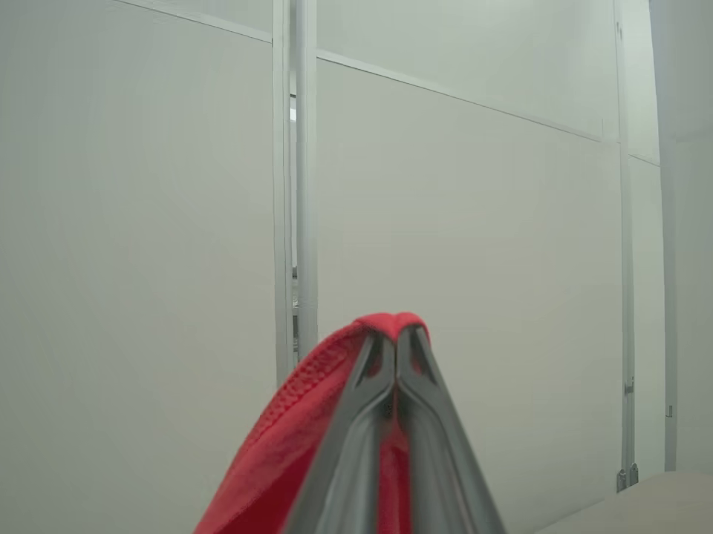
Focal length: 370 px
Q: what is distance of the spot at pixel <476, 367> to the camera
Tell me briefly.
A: From the viewpoint of this photo, the spot at pixel <476, 367> is 31.2 in away.
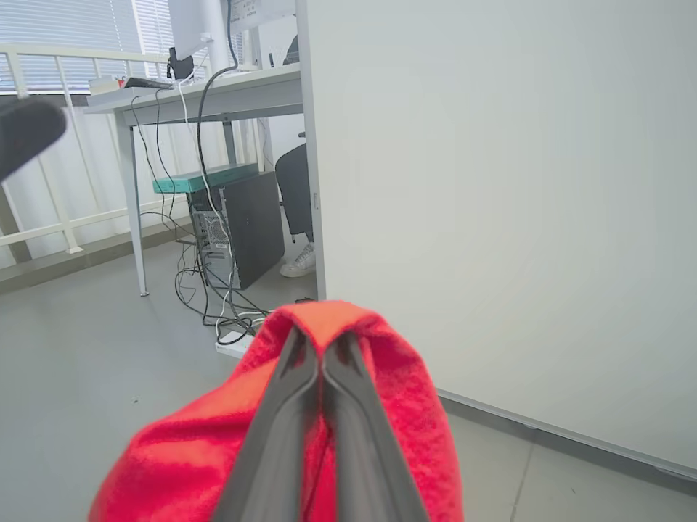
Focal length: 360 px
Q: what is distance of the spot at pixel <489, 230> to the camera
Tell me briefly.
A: From the viewpoint of this photo, the spot at pixel <489, 230> is 25.8 in away.
